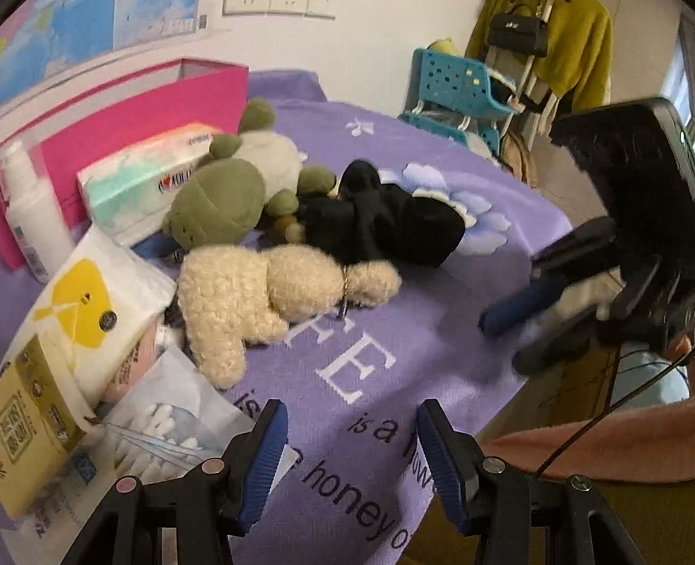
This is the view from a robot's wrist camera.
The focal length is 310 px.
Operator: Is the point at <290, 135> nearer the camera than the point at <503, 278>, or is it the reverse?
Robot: the point at <503, 278>
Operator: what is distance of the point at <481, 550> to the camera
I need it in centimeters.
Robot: 4.1 cm
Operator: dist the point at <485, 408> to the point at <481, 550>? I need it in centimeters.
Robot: 10.9 cm
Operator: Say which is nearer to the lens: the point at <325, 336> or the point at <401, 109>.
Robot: the point at <325, 336>
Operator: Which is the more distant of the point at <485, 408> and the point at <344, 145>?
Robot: the point at <344, 145>
